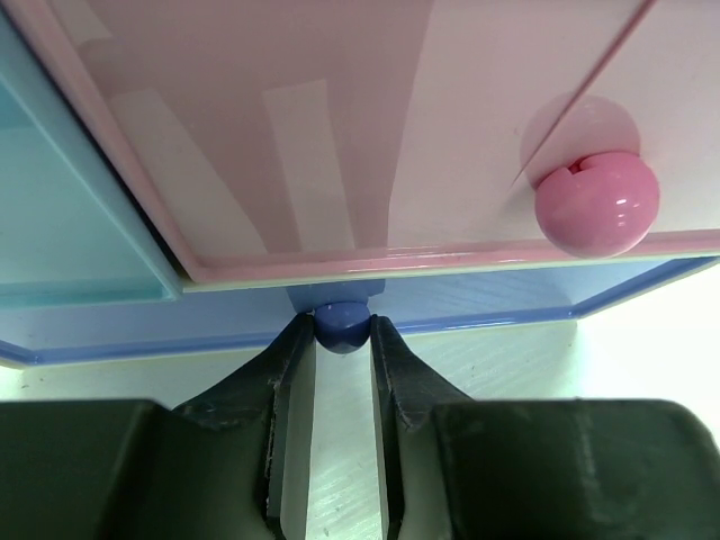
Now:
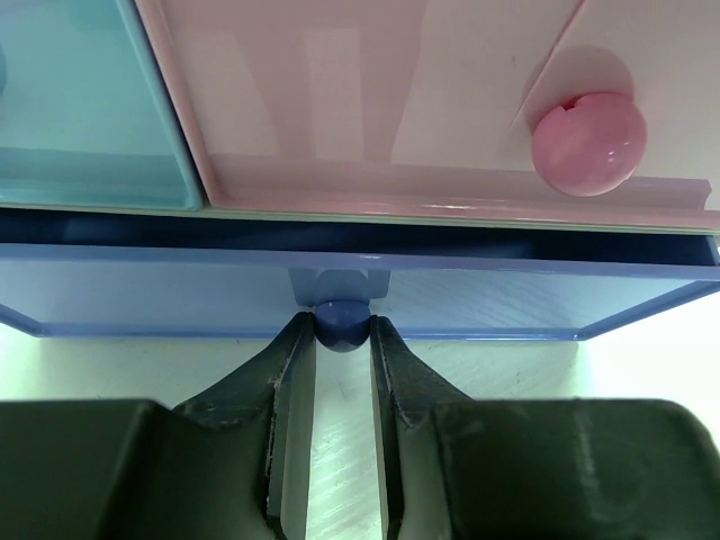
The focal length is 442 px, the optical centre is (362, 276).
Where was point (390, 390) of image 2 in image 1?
on the gripper
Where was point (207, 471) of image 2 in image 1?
on the gripper
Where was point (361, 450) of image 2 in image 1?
on the gripper
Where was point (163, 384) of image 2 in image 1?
[101, 369]
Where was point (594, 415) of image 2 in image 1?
on the gripper
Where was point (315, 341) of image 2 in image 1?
on the gripper
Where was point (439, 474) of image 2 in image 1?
on the gripper
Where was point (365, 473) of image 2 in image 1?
on the gripper
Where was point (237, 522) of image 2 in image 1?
on the gripper
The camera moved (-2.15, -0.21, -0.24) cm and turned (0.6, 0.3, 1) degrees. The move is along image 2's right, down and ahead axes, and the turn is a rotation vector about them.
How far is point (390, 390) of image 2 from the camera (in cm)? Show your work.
Match in image 1: it moves with the camera, so can't triangulate
Estimated depth ≈ 8.3 cm
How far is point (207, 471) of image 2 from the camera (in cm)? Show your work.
Match in image 1: it moves with the camera, so can't triangulate
Estimated depth ≈ 3.8 cm
